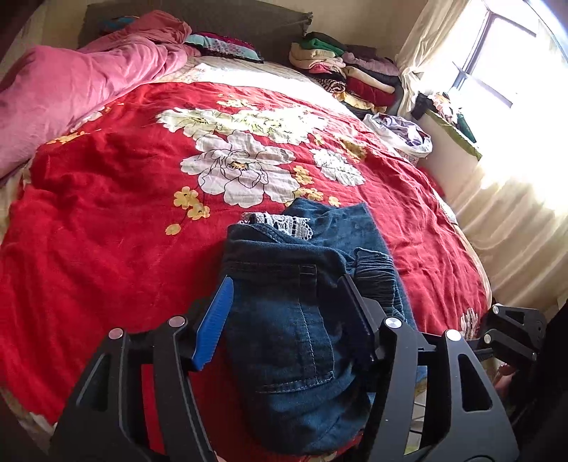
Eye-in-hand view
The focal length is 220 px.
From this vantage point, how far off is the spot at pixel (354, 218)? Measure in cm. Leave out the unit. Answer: 25.3
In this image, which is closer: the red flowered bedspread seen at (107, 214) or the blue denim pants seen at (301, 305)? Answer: blue denim pants
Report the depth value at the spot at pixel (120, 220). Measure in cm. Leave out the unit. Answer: 17.8
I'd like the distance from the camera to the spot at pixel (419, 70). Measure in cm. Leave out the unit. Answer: 130.6
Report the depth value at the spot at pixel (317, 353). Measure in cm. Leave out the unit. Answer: 12.1
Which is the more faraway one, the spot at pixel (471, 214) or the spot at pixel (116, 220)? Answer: spot at pixel (471, 214)
